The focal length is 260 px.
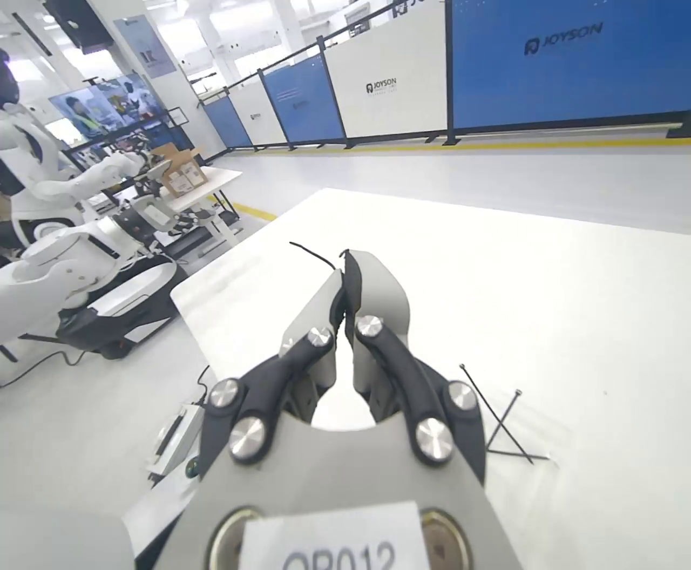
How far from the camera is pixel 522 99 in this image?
1849mm

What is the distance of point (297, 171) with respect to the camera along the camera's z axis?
10.324ft

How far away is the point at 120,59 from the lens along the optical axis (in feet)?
11.671

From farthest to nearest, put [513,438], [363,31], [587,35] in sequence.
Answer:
[363,31], [587,35], [513,438]

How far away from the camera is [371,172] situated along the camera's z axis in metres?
2.423

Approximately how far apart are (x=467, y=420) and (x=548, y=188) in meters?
1.958

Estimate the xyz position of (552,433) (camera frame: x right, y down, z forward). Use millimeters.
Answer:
(199, 158, 239)

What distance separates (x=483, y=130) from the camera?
2152 millimetres

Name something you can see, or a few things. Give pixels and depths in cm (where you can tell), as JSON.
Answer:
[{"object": "white table", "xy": [540, 281], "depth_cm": 36.3}, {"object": "zip tie", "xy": [312, 255]}]

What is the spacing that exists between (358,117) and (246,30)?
3.477 m

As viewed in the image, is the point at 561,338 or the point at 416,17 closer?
the point at 561,338

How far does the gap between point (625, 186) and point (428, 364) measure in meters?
1.834

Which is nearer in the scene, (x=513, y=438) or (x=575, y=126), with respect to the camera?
(x=513, y=438)

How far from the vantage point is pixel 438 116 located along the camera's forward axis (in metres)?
2.298

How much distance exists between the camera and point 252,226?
2.487 metres

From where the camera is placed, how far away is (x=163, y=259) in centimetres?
188.5

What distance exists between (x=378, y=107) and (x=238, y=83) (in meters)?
2.747

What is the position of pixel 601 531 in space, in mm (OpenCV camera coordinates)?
(198, 204, 188)
